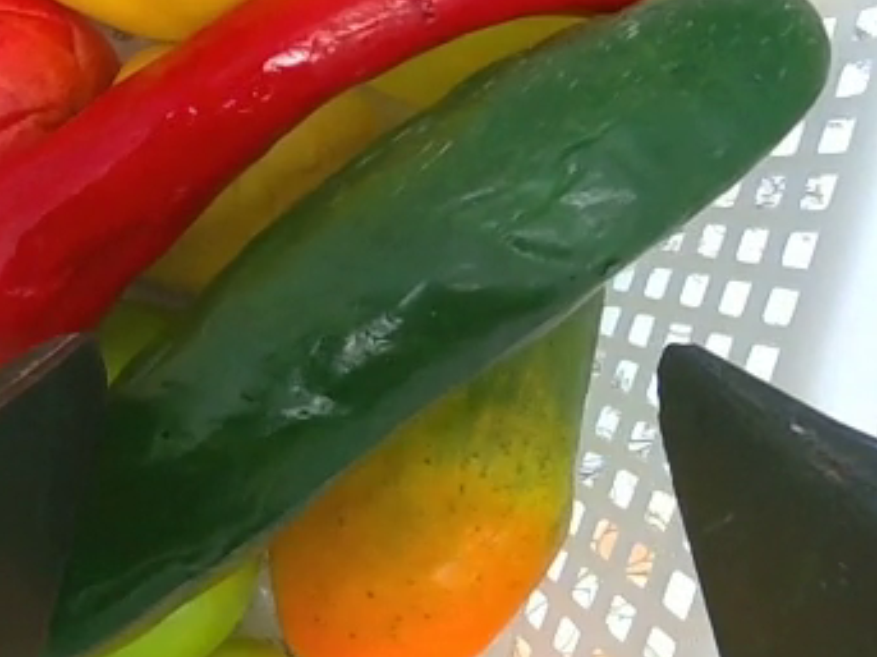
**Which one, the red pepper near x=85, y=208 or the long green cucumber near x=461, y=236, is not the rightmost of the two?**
The red pepper.

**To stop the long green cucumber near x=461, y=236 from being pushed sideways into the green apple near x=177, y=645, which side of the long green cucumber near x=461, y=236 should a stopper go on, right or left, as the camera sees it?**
Left.

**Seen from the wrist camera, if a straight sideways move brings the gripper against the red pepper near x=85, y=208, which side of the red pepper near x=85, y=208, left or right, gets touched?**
Right.

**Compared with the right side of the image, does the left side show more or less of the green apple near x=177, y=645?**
More.

